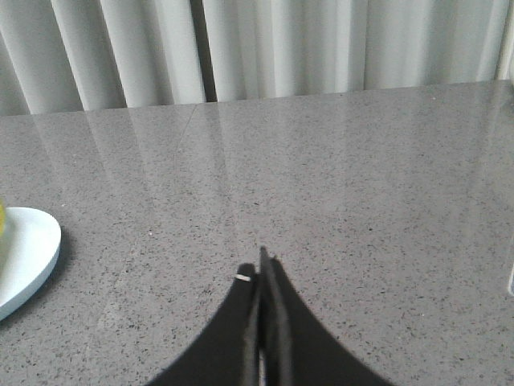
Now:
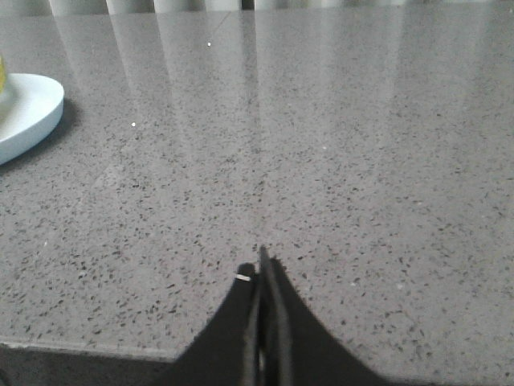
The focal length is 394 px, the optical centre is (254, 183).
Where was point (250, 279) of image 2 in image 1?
on the gripper
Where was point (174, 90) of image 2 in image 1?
[154, 209]
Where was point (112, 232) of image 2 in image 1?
[117, 378]
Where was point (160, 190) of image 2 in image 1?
[152, 329]
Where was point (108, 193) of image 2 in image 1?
[109, 336]
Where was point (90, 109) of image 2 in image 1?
[82, 238]
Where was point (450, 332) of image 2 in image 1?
out of view
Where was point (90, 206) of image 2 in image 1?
[96, 351]
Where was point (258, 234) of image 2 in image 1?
hidden
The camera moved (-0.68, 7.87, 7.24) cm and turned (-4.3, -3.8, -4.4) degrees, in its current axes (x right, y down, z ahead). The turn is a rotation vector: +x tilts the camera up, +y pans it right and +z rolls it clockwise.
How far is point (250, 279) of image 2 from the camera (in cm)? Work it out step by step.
Same point in image 1: it moves with the camera, so can't triangulate
Depth by eye ≈ 9.9 cm
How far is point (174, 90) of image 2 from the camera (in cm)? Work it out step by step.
Same point in image 1: (154, 209)
Lens distortion: small
With the camera's turn undone = (154, 209) rotated by (4.3, 3.8, 4.4) degrees = (181, 173)
Shift in y = 173 − 90 = 83 px
Pixels from centre = 173 − 183 = -10 px
Depth = (focal length × move down − pixels from centre × move ahead) ÷ shift = (394 × 7.87 − (-10) × 7.24) ÷ 83 = (3100.78 − (-72.4)) ÷ 83 = 3173.18 ÷ 83 = 38.2 cm
